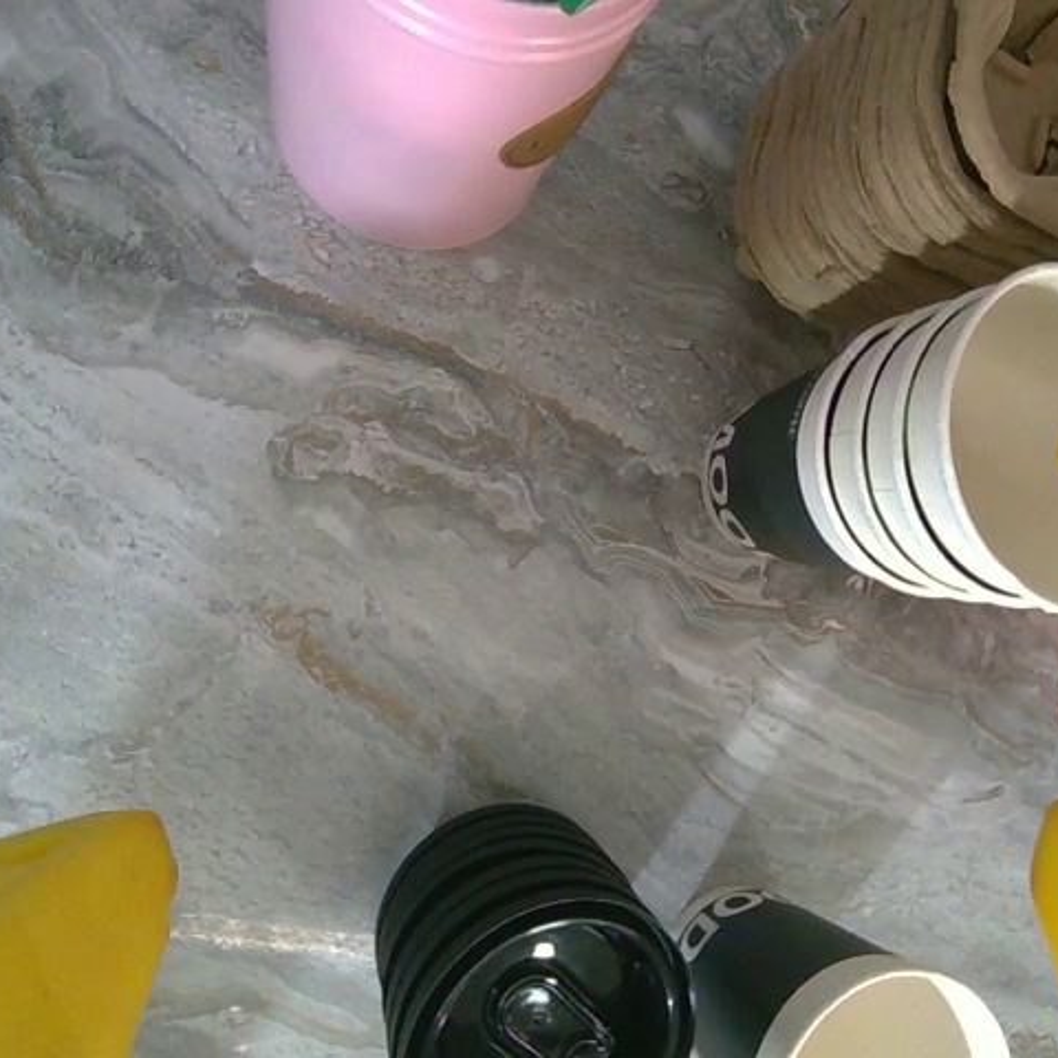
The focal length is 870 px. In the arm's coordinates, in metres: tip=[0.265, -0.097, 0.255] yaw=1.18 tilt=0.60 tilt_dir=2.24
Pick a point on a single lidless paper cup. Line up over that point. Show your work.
Single lidless paper cup: at (865, 1003)
Where the gripper would land: (390, 669)
Error right in the image ~ 0.138 m
Error up in the image ~ -0.100 m
Image right, in the arm's axes = (cos(yaw), sin(yaw)) = (cos(1.18), sin(1.18)) = (0.381, 0.925)
Image up, in the arm's axes = (-sin(yaw), cos(yaw)) = (-0.925, 0.381)
Move = error right * image right + error up * image up = 0.138 * (0.381, 0.925) + (-0.100) * (-0.925, 0.381) = (0.145, 0.090) m
New position = tip + move = (0.265, -0.097) + (0.145, 0.090) = (0.410, -0.007) m
Distance to move = sqrt(0.145**2 + 0.090**2) = 0.171 m
Already lined up (within 0.02 m)? 0.171 >= 0.02, so no
